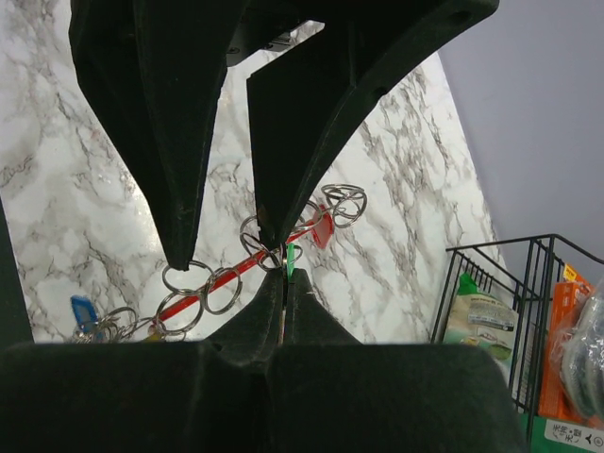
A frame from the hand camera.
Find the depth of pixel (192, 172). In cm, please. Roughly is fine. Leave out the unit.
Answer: 11
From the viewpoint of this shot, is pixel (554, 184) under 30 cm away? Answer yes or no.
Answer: no
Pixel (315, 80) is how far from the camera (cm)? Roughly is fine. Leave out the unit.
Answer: 13
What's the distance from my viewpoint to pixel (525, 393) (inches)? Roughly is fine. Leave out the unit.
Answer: 17
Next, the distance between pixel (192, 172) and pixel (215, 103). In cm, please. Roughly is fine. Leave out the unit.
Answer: 2
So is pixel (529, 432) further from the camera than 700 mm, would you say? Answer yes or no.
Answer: no
